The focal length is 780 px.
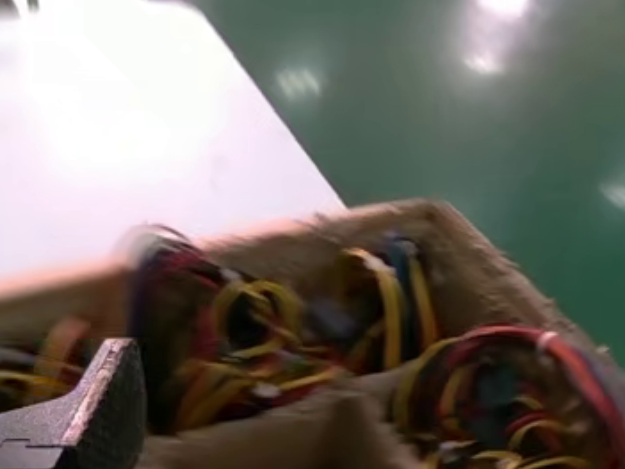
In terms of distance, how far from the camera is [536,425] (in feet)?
1.09

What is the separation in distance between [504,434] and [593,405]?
4.1cm

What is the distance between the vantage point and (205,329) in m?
0.34

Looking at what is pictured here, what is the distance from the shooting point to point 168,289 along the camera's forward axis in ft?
1.09

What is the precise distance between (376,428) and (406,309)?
0.210 feet

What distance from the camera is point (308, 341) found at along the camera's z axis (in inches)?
13.92

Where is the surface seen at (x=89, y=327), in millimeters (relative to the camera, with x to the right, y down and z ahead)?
(-94, 40, 330)

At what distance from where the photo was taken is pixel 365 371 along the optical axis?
0.36 meters

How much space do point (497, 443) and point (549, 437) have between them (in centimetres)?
2.3

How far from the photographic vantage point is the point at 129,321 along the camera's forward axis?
1.054ft

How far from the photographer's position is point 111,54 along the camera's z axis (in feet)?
3.30

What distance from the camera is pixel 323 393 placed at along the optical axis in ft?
1.10

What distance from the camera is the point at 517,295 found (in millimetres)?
373

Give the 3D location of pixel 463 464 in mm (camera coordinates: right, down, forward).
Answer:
(64, 97, 318)

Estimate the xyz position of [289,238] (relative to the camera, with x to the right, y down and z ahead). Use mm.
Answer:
(-11, 2, 381)
